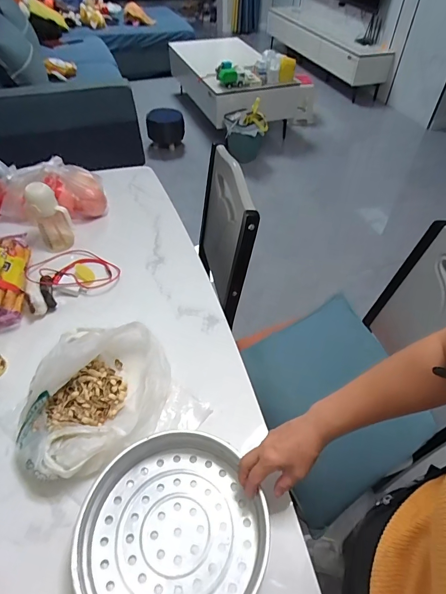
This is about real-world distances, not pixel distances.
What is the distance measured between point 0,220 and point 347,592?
1.126 meters

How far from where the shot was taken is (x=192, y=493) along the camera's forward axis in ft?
1.827

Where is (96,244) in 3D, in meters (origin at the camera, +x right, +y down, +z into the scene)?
(-0.380, -0.159, 1.083)

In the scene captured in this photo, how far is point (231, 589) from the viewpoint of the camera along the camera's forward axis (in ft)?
1.564

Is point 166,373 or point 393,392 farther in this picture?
point 166,373

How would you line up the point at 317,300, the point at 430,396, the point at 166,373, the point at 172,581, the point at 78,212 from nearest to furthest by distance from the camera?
1. the point at 430,396
2. the point at 172,581
3. the point at 166,373
4. the point at 78,212
5. the point at 317,300

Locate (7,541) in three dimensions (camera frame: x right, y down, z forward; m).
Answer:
(-0.318, 0.363, 0.526)

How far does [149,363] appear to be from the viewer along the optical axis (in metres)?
0.693

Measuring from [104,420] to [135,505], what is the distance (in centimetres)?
15.5

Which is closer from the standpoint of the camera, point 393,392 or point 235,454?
point 393,392

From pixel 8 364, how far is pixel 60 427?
8.47 inches

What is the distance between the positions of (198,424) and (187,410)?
0.132ft

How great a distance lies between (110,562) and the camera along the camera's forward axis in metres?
0.497

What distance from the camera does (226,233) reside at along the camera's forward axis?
1.005 metres

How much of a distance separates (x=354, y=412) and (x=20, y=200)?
0.993 m

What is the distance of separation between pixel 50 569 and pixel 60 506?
0.263ft

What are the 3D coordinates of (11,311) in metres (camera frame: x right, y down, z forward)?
(-0.446, 0.032, 0.764)

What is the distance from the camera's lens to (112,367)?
0.707m

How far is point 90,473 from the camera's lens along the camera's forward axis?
567mm

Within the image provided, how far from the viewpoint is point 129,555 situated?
504 millimetres

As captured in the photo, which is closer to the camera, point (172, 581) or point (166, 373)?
point (172, 581)

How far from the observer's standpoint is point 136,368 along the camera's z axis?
70.6 cm

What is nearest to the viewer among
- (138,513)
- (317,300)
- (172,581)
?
(172,581)
